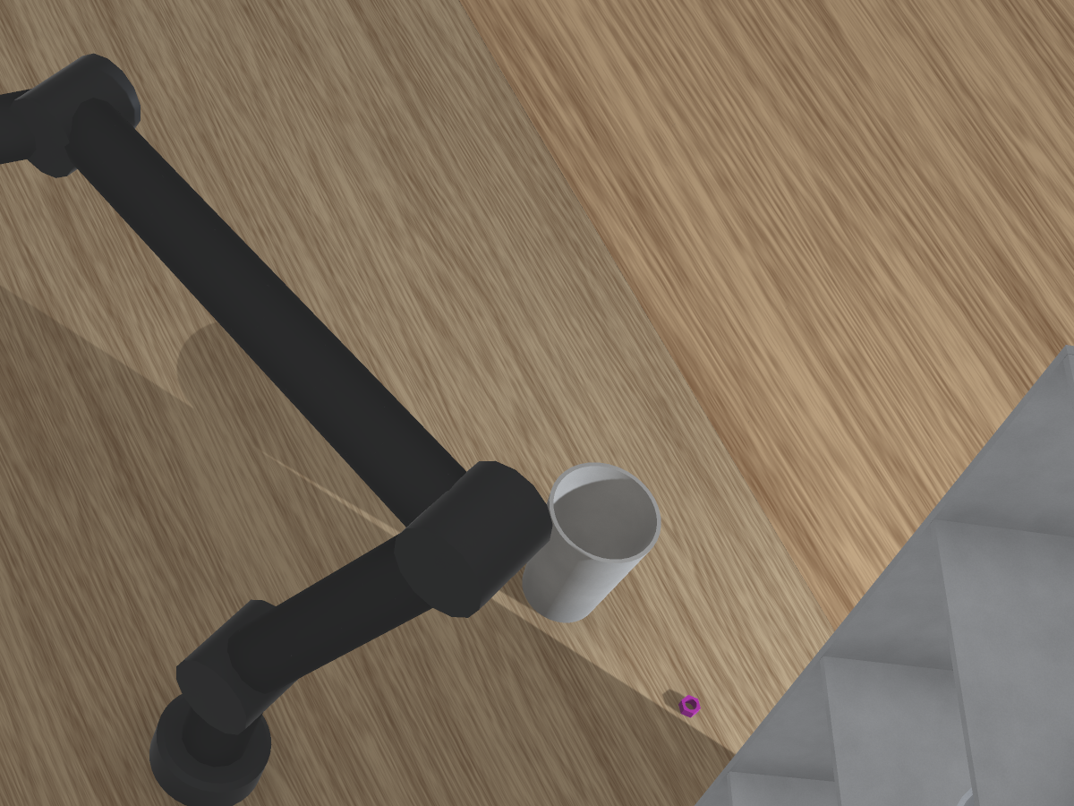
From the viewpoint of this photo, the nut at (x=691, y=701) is one hundred seventy centimetres away.
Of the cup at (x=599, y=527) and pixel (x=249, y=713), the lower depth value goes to pixel (x=249, y=713).
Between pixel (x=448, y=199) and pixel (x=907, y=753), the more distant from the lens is pixel (x=448, y=199).
